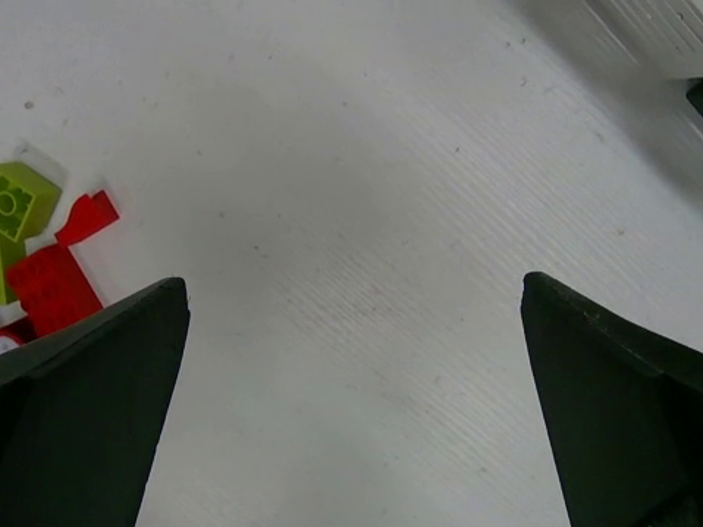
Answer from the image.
Question: In the camera's view, would moving the gripper a little to the right bring it sideways nearer to the small red studded plastic brick at 53,289?
Answer: no

Question: Which side should I shove the small red studded plastic brick at 53,289 from, right or left, so it slides out of the frame across the closer side edge?
Answer: right

Question: To drag a selection box from the center of the green brick at 16,200 to the center of the small red studded plastic brick at 53,289 in top-origin pixel coordinates, would the y displacement be negative or positive?
Answer: positive

